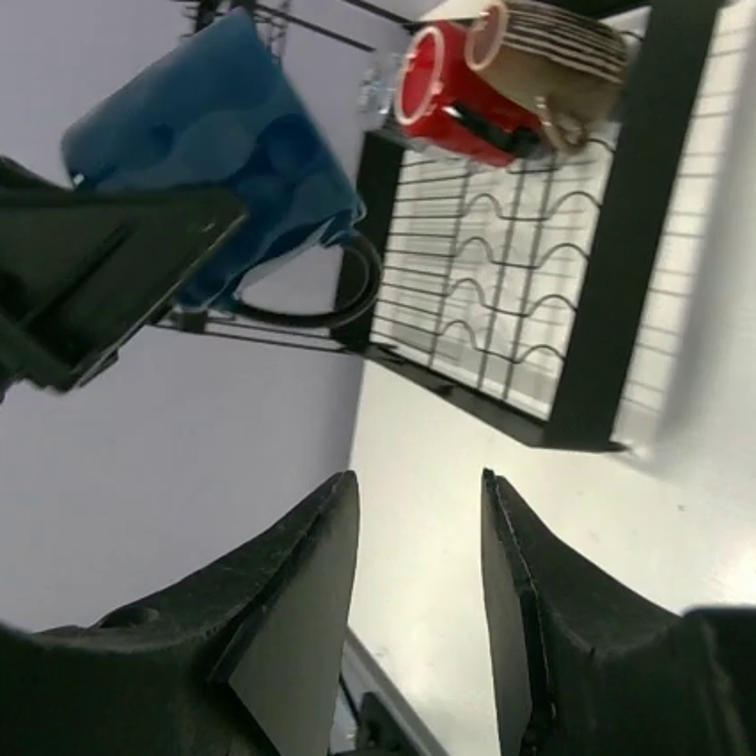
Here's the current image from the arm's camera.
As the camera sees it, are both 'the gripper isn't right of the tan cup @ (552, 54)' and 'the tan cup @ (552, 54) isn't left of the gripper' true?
yes
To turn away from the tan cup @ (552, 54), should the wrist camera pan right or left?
left
